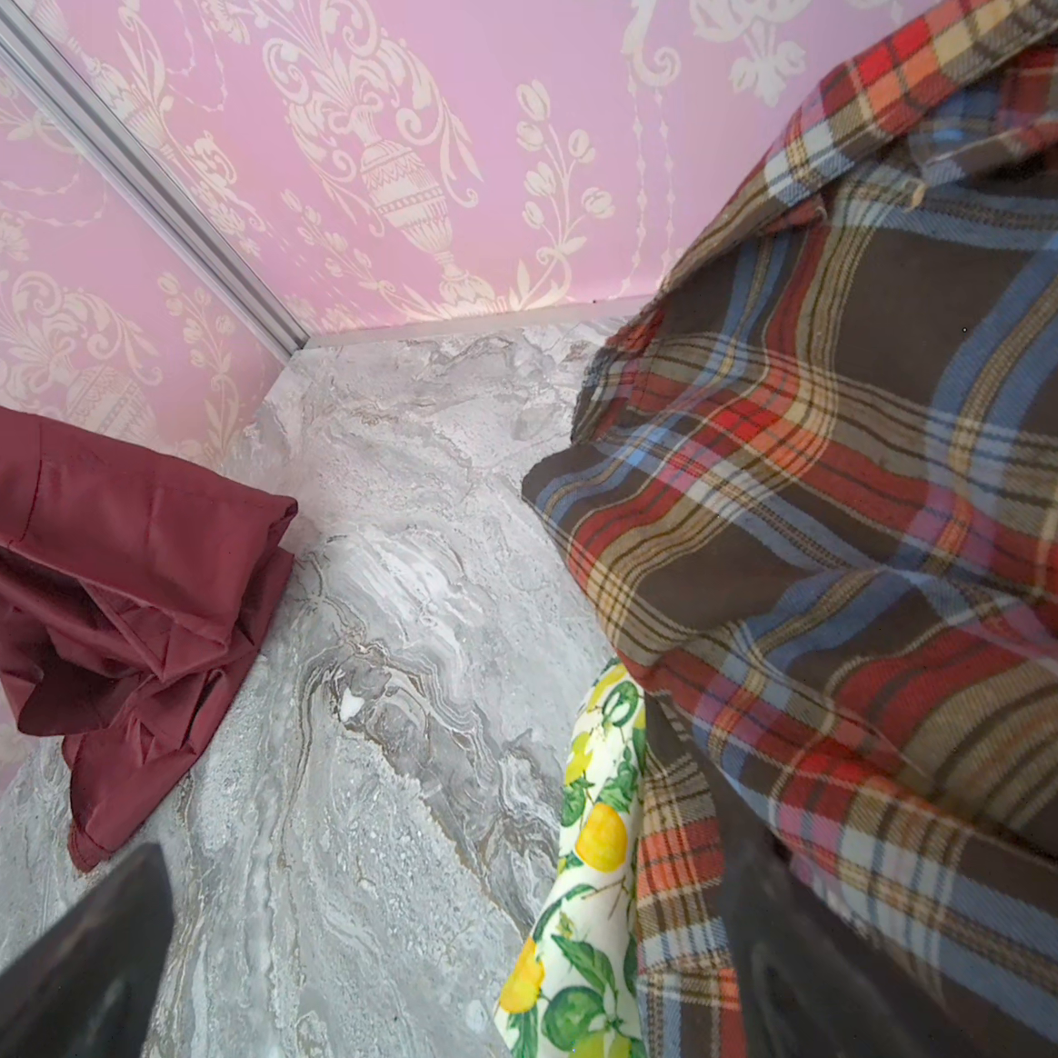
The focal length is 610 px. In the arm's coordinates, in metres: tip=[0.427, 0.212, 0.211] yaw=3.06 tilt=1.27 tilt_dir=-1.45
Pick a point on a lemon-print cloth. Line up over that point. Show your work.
Lemon-print cloth: pixel (565, 1007)
Going straight down, the gripper lands at: (690, 996)
Error right in the picture ≈ -0.044 m
Error up in the picture ≈ 0.001 m
Picture right, in the arm's axes = (cos(yaw), sin(yaw)) = (cos(3.06), sin(3.06)) = (-0.997, 0.082)
Picture up, in the arm's axes = (-sin(yaw), cos(yaw)) = (-0.082, -0.997)
Move = error right × picture right + error up × picture up = -0.044 × (-0.997, 0.082) + 0.001 × (-0.082, -0.997) = (0.044, -0.005) m
New position = tip + move = (0.427, 0.212) + (0.044, -0.005) = (0.471, 0.207) m
Length of the move = √(0.044² + (-0.005)²) = 0.044 m
Lined up already (within 0.02 m)? 0.044 ≥ 0.02, so no
